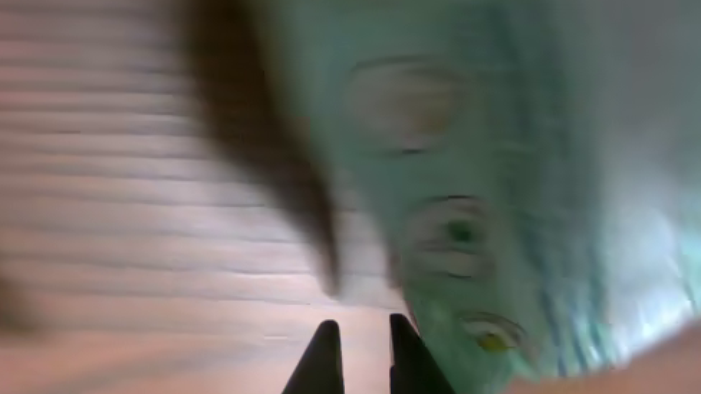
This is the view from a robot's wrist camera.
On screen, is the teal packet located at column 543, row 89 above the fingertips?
Yes.
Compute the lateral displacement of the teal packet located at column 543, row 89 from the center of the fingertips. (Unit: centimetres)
That's 3.2 centimetres to the right.
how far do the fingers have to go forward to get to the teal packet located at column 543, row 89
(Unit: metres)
Roughly 0.006 metres ahead of the tips.
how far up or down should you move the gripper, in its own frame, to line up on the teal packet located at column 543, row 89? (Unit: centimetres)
Shift 5.4 centimetres up.
